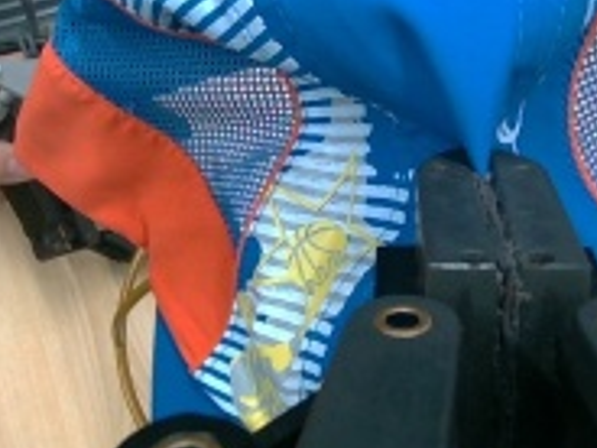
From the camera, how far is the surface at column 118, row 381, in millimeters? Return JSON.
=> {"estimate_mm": 458}
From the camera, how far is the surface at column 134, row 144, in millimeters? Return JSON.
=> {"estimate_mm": 161}
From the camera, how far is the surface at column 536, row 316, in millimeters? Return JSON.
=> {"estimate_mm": 78}
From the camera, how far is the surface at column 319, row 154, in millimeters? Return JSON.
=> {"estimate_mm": 139}
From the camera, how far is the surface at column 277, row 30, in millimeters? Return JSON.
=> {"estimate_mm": 121}
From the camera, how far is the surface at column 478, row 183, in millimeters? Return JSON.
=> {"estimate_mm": 106}
